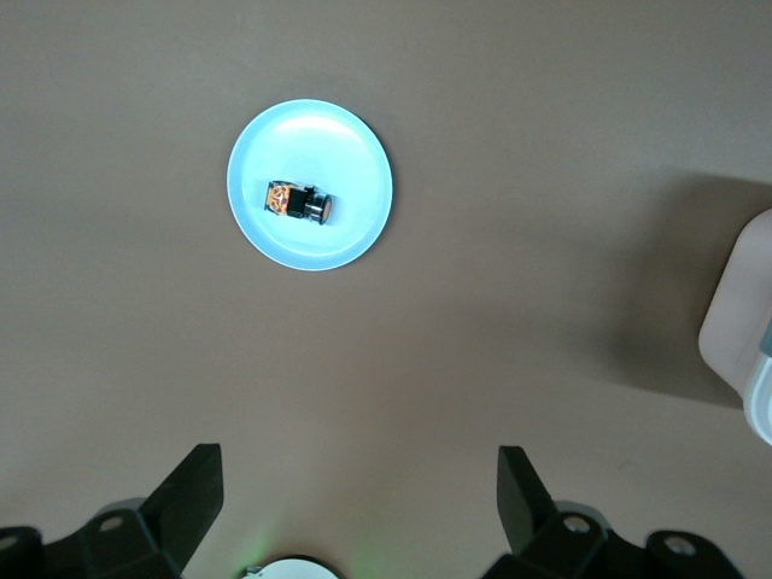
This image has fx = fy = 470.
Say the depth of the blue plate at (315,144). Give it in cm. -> 51.1 cm or so.
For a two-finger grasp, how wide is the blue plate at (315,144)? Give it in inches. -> It's about 7.2 in across.
